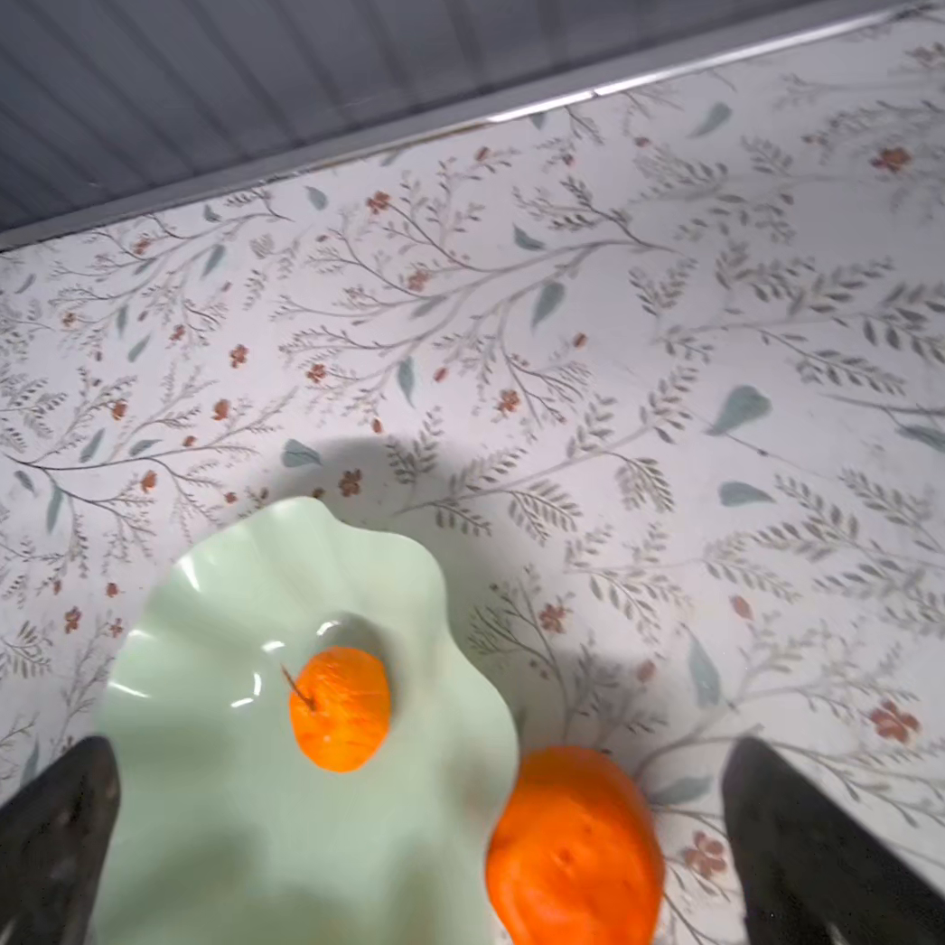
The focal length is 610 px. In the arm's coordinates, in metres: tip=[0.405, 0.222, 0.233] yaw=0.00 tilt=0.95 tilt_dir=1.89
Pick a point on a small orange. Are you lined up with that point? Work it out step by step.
Small orange: at (576, 862)
Going straight down, the gripper lands at: (613, 730)
Error right in the image: about -0.009 m
Error up in the image: about -0.038 m
Image right, in the arm's axes = (cos(yaw), sin(yaw)) = (cos(0.00), sin(0.00)) = (1.000, 0.000)
Image up, in the arm's axes = (-sin(yaw), cos(yaw)) = (0.000, 1.000)
Move = error right * image right + error up * image up = -0.009 * (1.000, 0.000) + (-0.038) * (0.000, 1.000) = (-0.009, -0.038) m
Target = tip + move = (0.405, 0.222) + (-0.009, -0.038) = (0.396, 0.184) m
Length of the move = sqrt((-0.009)^2 + (-0.038)^2) = 0.039 m
Lined up (within 0.02 m)? 0.039 >= 0.02, so no
